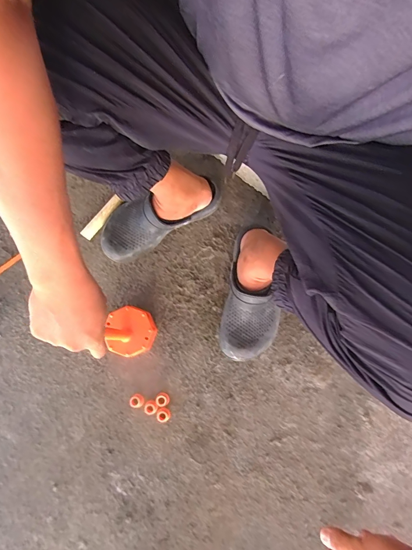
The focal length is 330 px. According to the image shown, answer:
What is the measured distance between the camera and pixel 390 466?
0.686 metres

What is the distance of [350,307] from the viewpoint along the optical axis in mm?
308

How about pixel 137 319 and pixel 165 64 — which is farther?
pixel 137 319

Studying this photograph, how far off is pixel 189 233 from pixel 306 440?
0.508 meters

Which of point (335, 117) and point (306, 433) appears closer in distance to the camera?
point (335, 117)

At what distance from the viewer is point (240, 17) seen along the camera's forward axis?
275mm

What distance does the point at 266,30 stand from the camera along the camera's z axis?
0.266 m

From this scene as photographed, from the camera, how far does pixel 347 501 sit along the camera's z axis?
666 mm

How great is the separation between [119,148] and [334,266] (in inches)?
12.94

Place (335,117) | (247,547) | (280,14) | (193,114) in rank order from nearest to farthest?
(280,14)
(335,117)
(193,114)
(247,547)

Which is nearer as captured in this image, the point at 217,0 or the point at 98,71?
the point at 217,0

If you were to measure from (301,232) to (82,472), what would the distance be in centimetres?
63.8

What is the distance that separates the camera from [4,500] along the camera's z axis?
0.658 meters

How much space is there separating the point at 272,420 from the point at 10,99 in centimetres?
68.5

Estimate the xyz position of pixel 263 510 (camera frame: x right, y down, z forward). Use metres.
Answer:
(0.114, 0.469, 0.662)

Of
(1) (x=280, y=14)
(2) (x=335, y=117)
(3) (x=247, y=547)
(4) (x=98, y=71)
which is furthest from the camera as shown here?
(3) (x=247, y=547)

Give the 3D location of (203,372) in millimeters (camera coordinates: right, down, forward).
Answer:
(-6, 207, 710)

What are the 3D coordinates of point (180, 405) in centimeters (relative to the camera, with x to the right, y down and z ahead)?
(-5.3, 27.3, 69.7)

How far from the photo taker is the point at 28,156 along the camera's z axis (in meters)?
0.277

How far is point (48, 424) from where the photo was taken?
0.700 m

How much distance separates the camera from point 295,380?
71.0 cm

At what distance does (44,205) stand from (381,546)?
1.580ft

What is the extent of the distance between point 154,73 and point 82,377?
0.593 m
